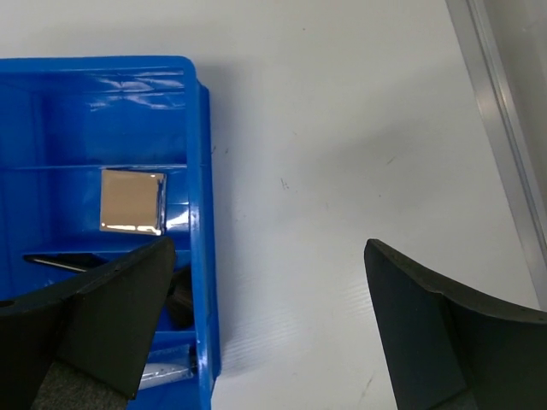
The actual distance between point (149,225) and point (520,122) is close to 43.5 centimetres.
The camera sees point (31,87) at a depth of 33.1 centimetres.
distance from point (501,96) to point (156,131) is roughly 39.0 centimetres
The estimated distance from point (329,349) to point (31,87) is 42.7 centimetres.
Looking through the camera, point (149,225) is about 36.5 centimetres away.
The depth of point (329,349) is 39.6 centimetres.
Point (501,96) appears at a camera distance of 37.8 centimetres.
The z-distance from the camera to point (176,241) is 37.3 centimetres.
